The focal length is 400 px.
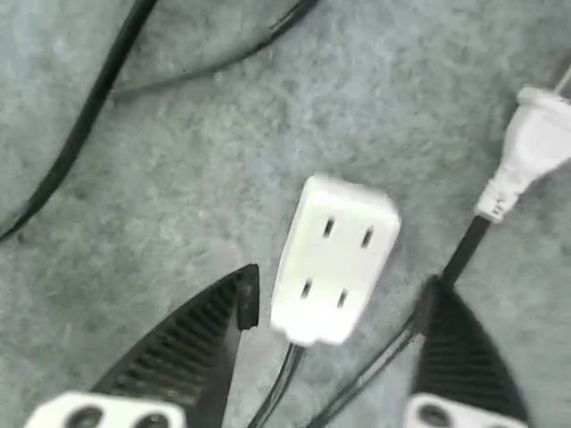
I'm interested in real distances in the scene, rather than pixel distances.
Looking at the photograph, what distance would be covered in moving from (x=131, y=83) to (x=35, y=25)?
0.123 ft

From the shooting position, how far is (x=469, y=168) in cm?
14.1

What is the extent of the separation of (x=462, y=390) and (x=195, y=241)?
0.107 meters

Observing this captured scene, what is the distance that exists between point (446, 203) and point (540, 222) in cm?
3.3

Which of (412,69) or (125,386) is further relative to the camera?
(412,69)

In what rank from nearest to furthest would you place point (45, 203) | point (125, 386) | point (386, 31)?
1. point (125, 386)
2. point (386, 31)
3. point (45, 203)

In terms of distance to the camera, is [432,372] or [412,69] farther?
[412,69]

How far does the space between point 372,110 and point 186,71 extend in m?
0.065

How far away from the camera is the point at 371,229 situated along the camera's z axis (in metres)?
0.126

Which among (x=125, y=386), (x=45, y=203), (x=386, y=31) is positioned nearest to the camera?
(x=125, y=386)

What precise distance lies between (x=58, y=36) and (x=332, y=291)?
0.128 metres

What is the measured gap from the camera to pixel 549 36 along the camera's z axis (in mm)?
123

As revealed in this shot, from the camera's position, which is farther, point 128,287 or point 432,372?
point 128,287

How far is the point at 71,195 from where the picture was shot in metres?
0.154

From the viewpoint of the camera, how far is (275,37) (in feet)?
0.428

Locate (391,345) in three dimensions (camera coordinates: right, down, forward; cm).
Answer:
(4.5, 5.6, 16.7)

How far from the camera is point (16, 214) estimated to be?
6.12 inches

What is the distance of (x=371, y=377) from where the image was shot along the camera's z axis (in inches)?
6.77

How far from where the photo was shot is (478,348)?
92mm

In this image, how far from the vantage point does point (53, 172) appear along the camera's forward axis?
5.82 inches

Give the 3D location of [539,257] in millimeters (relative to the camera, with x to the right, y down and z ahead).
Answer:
(94, 17, 148)

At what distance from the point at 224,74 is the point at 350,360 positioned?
0.125 m

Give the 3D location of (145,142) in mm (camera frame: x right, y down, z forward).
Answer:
(-50, -25, 149)
